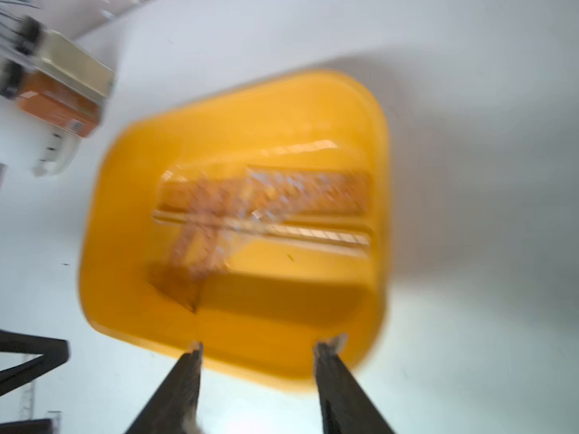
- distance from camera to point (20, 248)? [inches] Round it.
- Around 15 inches.
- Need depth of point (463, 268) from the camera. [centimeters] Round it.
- Close to 17 centimeters.
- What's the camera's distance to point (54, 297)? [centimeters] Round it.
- Depth: 32 centimeters.
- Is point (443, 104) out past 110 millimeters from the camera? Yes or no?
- Yes.
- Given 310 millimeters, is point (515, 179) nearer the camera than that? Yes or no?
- Yes.
